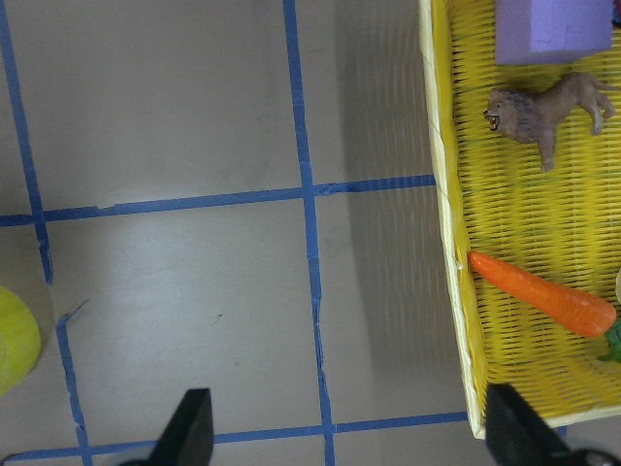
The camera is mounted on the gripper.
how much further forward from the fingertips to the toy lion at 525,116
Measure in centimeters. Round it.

21 cm

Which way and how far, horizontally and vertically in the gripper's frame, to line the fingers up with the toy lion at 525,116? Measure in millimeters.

155 mm to the right and 130 mm up

